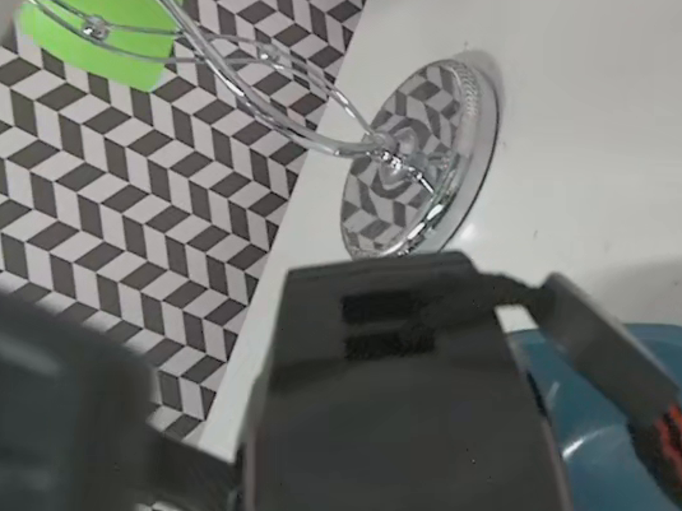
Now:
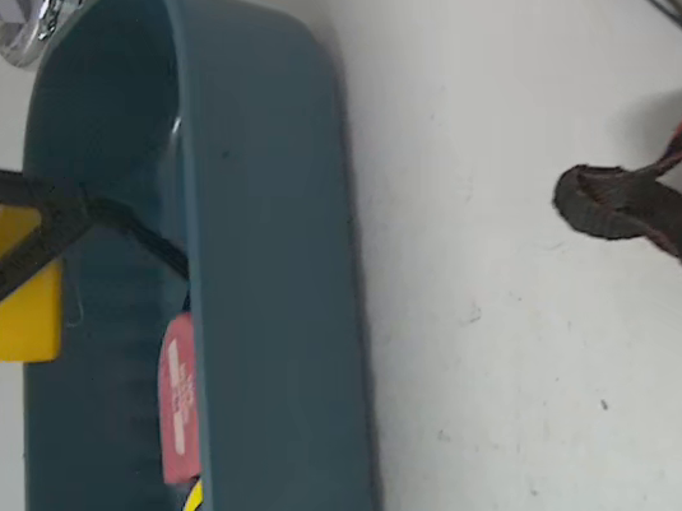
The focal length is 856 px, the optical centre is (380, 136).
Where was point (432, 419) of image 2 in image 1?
out of view
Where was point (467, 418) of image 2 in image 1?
out of view
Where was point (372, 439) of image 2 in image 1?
out of view
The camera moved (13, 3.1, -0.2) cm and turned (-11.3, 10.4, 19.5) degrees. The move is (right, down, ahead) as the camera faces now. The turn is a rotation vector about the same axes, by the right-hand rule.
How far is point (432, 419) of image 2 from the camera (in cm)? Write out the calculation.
Same point in image 1: out of view, so can't triangulate
Estimated depth: about 24.7 cm
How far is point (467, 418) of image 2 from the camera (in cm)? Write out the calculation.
Same point in image 1: out of view, so can't triangulate
Estimated depth: about 23.6 cm
